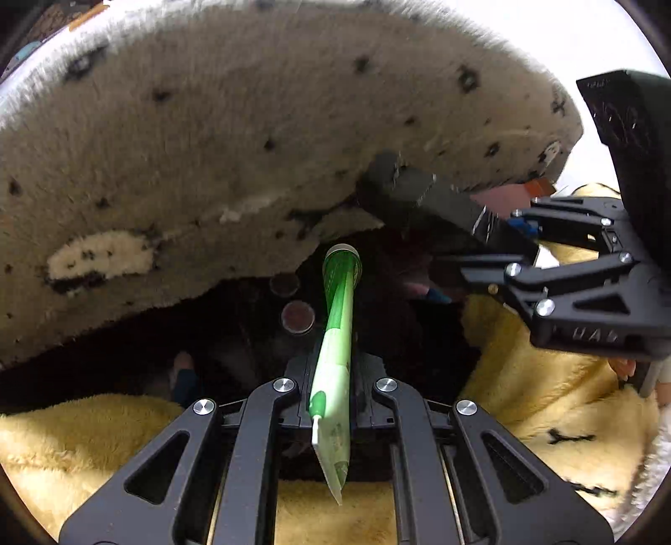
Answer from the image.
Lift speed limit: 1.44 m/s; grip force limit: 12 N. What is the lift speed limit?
The lift speed limit is 1.44 m/s.

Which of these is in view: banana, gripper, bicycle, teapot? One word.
Gripper

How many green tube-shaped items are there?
Just one

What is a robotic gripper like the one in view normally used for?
It is normally used for grasping and holding objects.

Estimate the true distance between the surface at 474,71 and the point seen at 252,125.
6.9 inches.

